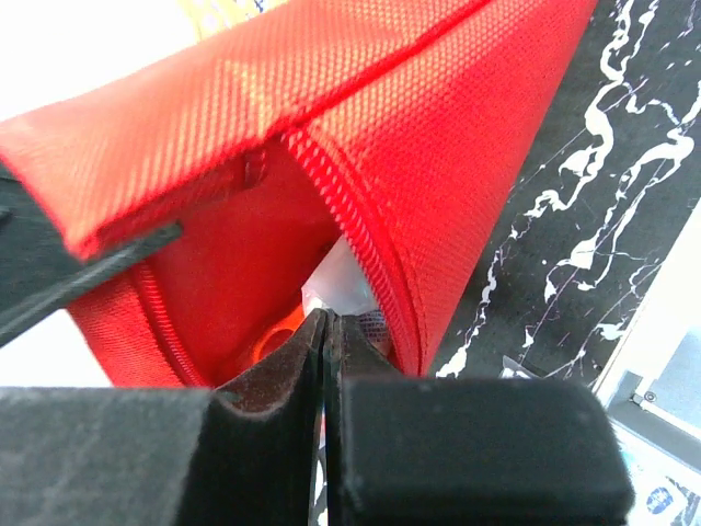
Identify whether the red fabric at (408, 104) is left or right of the gripper in the image. Tell me briefly.
Answer:
right
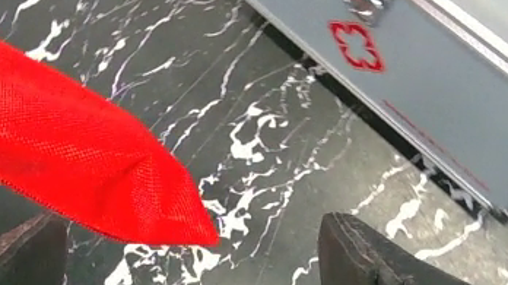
Identify whether the red pouch at (12, 117) is left or right of the gripper in the image. Tell me briefly.
Answer:
left
